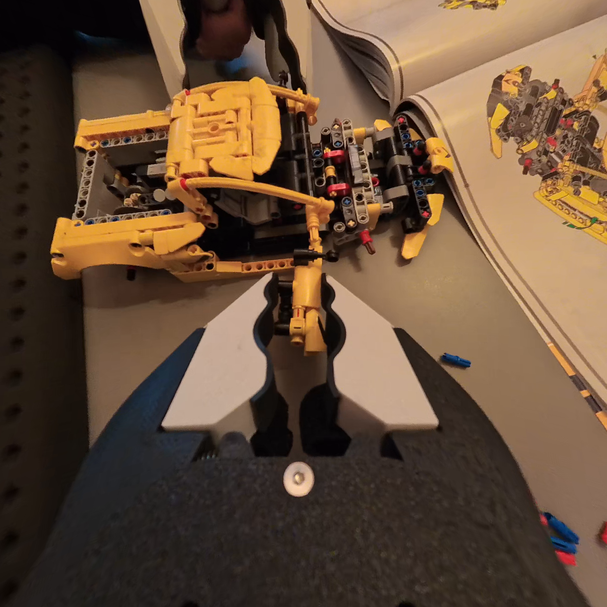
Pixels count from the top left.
Q: how far away is the surface at x=75, y=44 from the surface at x=600, y=166
(in millimeters)
A: 509 mm
Q: Range to the surface at x=602, y=402, in millimeters?
A: 144 mm
Q: does the surface at x=600, y=166 sit further than 100 mm away from the lens
Answer yes or no.
A: yes
